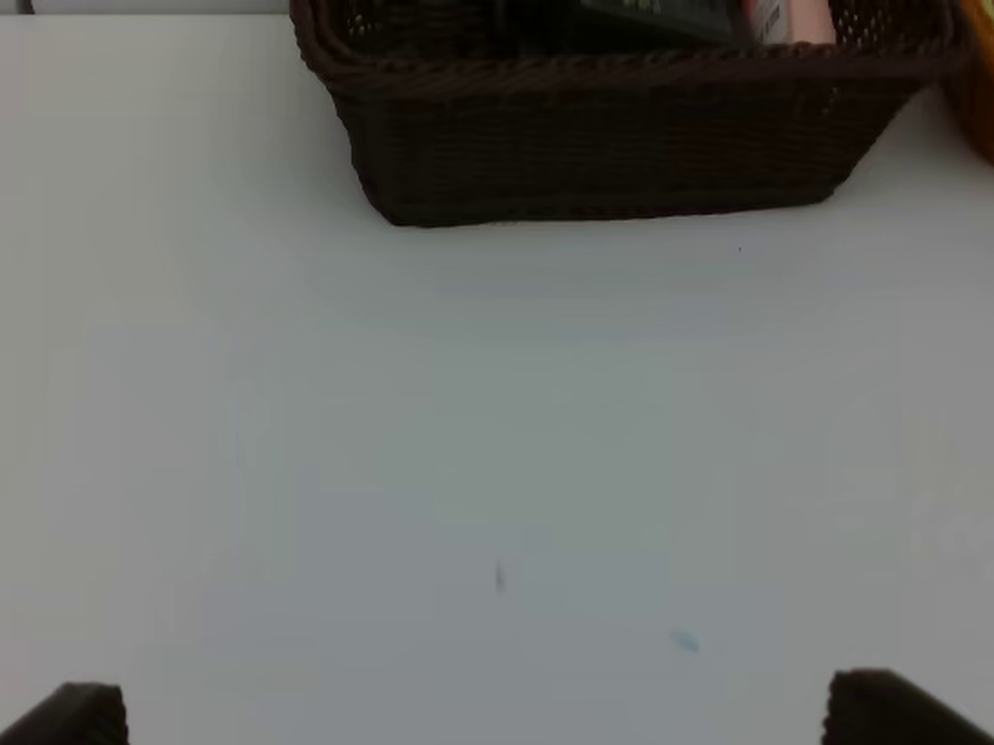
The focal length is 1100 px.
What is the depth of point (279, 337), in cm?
49.0
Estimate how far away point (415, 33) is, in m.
0.61
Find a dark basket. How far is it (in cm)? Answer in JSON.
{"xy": [618, 146], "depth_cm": 50.1}
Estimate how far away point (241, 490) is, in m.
0.44
